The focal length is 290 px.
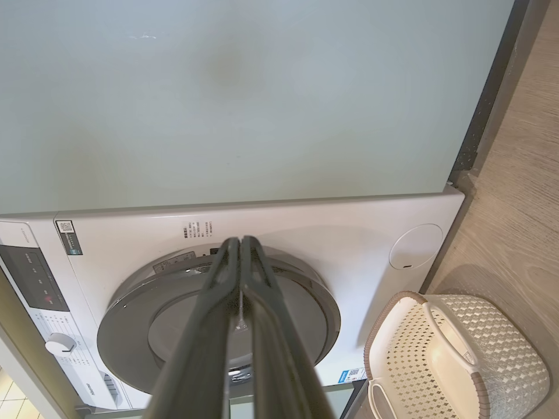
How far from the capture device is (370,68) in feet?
1.228

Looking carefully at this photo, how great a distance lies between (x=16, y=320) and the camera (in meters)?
0.448

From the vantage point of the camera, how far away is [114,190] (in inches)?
14.37

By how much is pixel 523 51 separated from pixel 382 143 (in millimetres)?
245

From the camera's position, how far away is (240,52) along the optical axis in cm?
32.6

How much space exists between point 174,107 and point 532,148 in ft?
1.677

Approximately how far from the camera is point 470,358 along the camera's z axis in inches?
15.84

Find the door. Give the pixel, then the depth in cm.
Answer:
[303,313], 54.2 cm

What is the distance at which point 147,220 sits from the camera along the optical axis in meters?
0.401

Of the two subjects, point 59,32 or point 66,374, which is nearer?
point 59,32

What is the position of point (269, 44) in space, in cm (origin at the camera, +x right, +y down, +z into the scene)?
(-1.2, -19.3, 33.1)

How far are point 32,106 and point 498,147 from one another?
675mm

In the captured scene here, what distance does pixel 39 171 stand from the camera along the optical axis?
1.074ft

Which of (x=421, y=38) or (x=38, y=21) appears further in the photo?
(x=421, y=38)

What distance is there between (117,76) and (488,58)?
483 mm

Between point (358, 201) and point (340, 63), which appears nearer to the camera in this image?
point (340, 63)

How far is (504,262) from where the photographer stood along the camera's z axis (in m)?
0.497

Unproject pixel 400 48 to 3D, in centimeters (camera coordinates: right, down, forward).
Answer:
(15.0, -20.2, 37.1)
